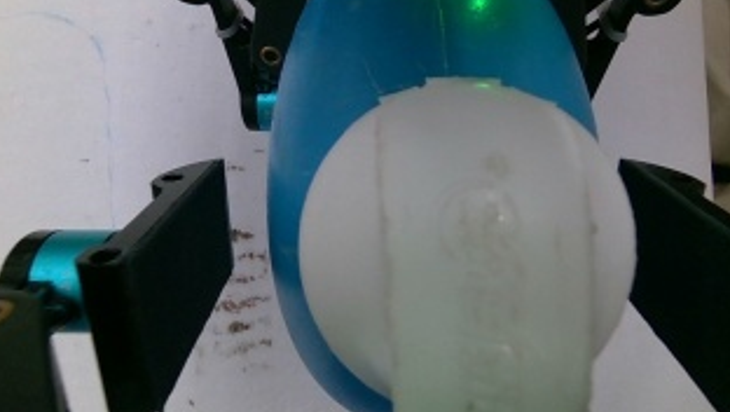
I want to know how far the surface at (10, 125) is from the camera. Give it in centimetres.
25.5 cm

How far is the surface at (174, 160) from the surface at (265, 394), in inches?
4.9 in

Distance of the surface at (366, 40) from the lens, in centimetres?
9.1 cm

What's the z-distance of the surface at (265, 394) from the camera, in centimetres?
25.7 cm

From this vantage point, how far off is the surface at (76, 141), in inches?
10.0 in

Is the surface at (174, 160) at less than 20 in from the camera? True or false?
true

